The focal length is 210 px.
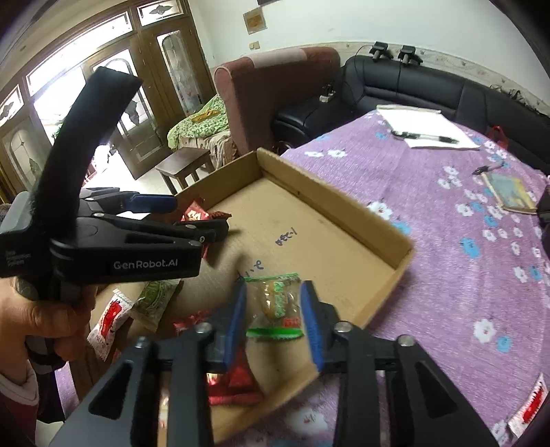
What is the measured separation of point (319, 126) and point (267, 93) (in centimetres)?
35.8

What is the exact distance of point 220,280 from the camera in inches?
6.89

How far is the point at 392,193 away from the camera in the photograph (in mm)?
211

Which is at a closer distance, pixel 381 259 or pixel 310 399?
pixel 310 399

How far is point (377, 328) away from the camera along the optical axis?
0.130 metres

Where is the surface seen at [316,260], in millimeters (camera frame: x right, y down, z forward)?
(36, 24, 175)

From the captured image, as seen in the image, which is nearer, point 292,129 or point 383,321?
point 383,321

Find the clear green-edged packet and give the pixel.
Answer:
(276, 304)

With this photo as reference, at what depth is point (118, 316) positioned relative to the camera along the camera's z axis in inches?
5.82

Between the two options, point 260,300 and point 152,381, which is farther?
point 260,300

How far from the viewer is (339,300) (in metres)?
0.150

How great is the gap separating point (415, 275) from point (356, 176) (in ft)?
0.456

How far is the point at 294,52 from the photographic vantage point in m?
0.974

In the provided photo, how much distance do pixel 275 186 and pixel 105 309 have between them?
0.237 m

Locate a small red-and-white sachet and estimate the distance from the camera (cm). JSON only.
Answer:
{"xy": [110, 319], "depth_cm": 14.4}

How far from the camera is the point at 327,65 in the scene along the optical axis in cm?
114.8

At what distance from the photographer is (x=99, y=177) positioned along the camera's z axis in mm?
2965

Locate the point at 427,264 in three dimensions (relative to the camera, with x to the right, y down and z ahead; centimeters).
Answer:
(13.7, 3.0, 15.0)

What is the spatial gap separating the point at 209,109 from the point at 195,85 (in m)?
0.828
